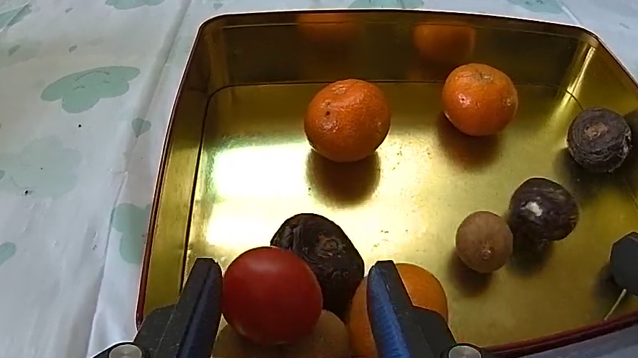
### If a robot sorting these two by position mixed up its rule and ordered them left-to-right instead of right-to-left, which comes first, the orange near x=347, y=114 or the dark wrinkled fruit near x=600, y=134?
the orange

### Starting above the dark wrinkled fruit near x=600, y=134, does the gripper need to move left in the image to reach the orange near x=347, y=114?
yes

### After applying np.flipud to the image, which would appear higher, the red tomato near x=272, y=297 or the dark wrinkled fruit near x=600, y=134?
the red tomato

